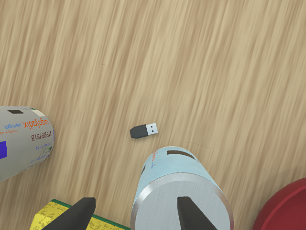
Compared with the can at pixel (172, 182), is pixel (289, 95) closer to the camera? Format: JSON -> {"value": false}
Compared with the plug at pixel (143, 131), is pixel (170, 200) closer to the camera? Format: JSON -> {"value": true}
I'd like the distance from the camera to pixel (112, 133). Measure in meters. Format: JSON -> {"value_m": 0.254}
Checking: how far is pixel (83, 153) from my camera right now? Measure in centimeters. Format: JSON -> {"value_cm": 25.6}
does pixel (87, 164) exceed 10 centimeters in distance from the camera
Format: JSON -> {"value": true}
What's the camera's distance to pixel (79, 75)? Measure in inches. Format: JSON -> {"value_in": 9.9}
